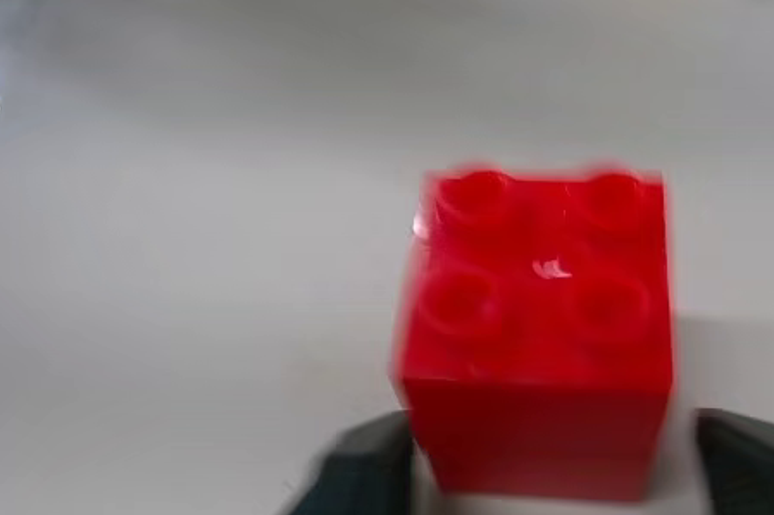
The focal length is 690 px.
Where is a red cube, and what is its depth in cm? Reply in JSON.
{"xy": [533, 352], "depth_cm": 7.9}
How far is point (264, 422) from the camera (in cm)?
10.5
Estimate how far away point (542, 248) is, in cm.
8.7
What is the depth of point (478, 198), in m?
0.09
